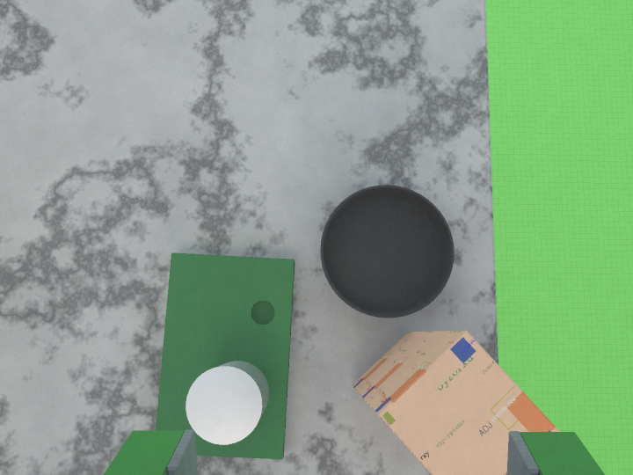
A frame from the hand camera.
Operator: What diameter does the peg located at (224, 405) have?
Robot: 41 millimetres
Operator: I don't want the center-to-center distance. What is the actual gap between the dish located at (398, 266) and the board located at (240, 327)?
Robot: 17 millimetres
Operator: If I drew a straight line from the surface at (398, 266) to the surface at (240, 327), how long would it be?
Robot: 114 millimetres
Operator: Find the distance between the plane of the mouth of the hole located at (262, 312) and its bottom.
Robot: 5 millimetres
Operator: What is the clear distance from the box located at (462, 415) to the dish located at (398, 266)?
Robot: 11 millimetres
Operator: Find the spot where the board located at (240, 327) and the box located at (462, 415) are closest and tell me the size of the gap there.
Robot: 42 millimetres
